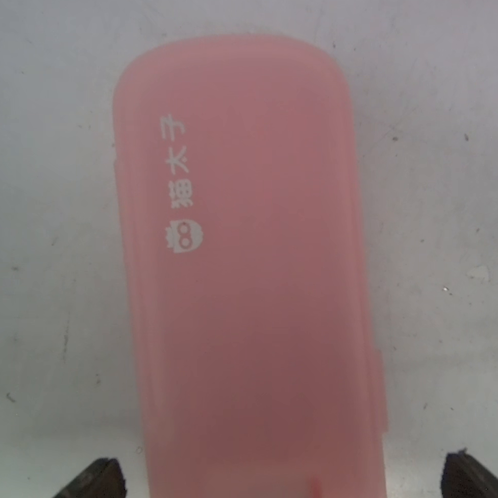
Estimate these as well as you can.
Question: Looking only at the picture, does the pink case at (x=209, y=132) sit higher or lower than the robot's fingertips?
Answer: higher

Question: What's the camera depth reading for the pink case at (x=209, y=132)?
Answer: about 4.4 in

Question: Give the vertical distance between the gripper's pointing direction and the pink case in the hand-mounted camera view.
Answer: up by 3.0 in

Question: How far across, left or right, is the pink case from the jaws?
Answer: left by 0.8 in

